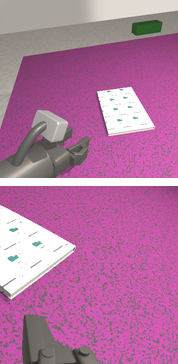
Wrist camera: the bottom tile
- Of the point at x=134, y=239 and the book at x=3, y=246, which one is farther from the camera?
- The point at x=134, y=239.
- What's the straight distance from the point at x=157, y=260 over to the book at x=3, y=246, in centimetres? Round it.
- ~29 cm.
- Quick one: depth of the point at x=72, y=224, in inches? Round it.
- ~16 in.
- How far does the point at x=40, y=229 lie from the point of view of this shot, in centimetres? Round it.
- ~34 cm.
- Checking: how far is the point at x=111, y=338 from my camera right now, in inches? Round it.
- ~10 in.
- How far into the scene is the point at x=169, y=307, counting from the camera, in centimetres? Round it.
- ~31 cm.
